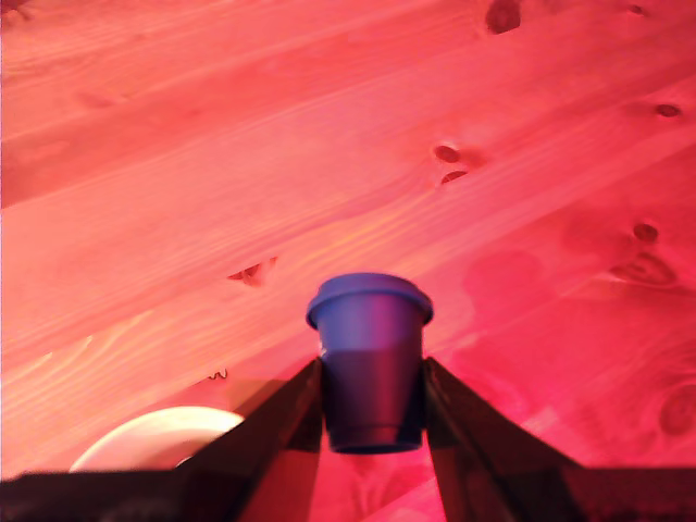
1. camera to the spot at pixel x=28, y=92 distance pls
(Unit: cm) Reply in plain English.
The estimated depth of the spot at pixel x=28, y=92 from the camera is 32.2 cm.
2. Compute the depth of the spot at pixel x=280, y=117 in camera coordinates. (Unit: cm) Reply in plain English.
Looking through the camera, the spot at pixel x=280, y=117 is about 32.7 cm away.
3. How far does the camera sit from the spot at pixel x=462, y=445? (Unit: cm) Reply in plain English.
The estimated depth of the spot at pixel x=462, y=445 from the camera is 9.1 cm.
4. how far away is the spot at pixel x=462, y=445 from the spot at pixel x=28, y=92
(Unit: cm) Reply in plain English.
The straight-line distance between the spot at pixel x=28, y=92 and the spot at pixel x=462, y=445 is 35.5 cm.
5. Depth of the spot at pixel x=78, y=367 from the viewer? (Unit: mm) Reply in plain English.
The spot at pixel x=78, y=367 is at a depth of 251 mm.
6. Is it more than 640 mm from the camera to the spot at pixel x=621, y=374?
no
